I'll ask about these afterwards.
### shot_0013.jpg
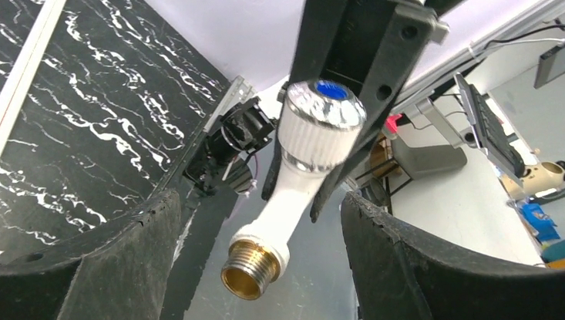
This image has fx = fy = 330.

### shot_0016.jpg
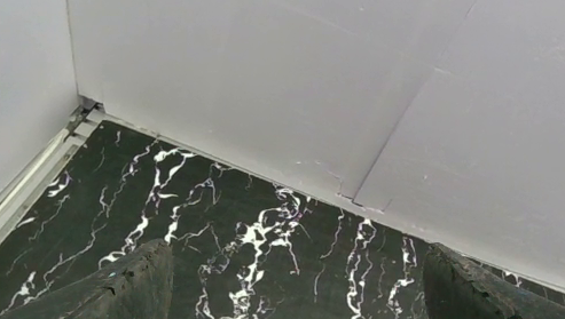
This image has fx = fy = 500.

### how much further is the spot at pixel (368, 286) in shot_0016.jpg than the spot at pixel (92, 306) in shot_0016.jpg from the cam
about 49.0 cm

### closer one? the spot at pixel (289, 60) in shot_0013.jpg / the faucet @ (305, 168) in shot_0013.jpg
the faucet @ (305, 168) in shot_0013.jpg

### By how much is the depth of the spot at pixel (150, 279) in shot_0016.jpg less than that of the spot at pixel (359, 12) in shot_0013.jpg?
5.9 cm

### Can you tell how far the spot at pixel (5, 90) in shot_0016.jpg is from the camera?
about 54.2 cm

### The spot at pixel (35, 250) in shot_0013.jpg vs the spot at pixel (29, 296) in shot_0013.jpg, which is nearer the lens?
the spot at pixel (29, 296) in shot_0013.jpg

